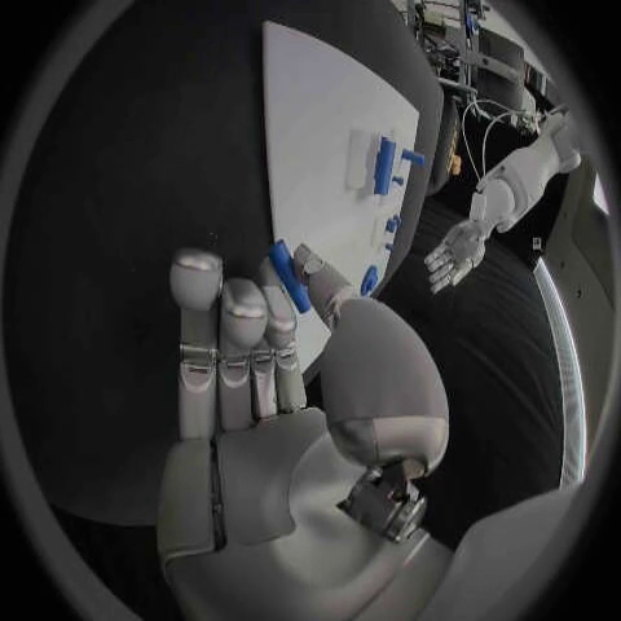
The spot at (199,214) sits 10.4 cm from the camera.
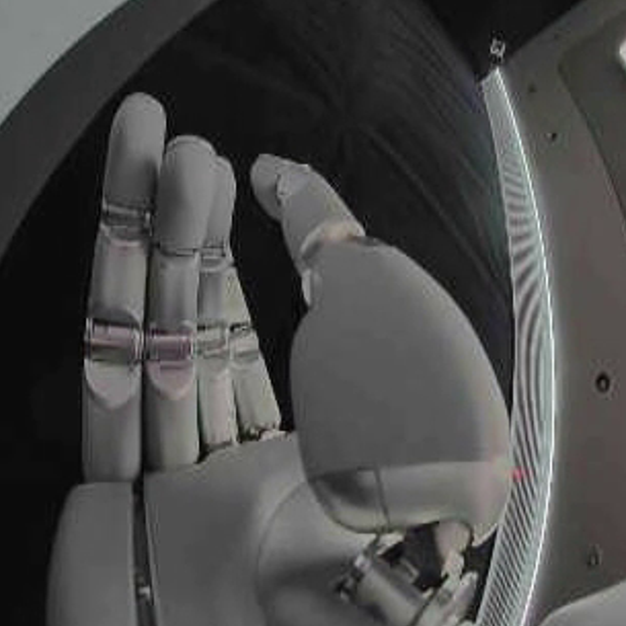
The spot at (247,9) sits 67.7 cm from the camera.
